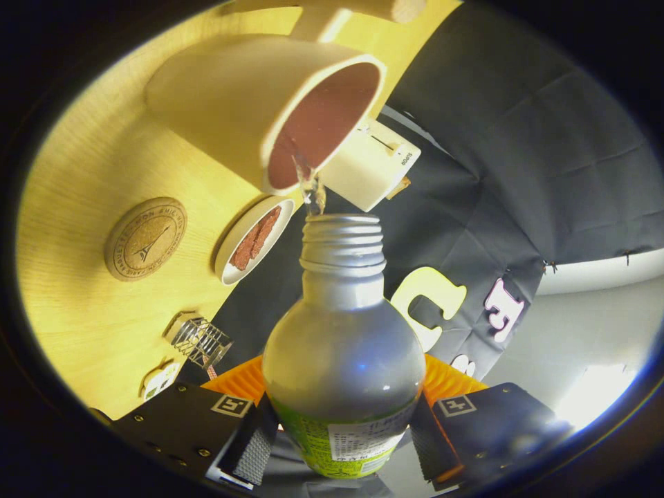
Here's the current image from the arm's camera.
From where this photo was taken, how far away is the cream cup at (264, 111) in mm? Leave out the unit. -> 48
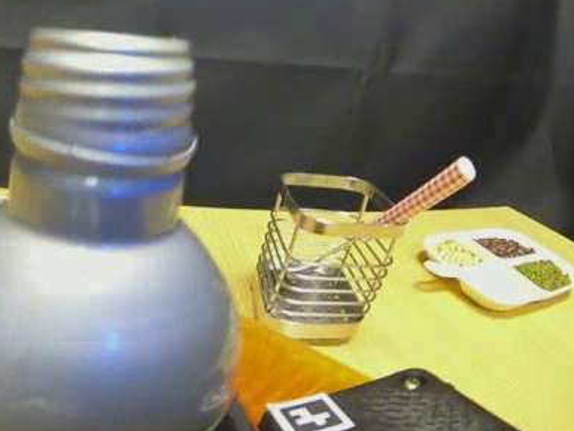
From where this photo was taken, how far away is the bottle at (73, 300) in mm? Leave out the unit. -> 70
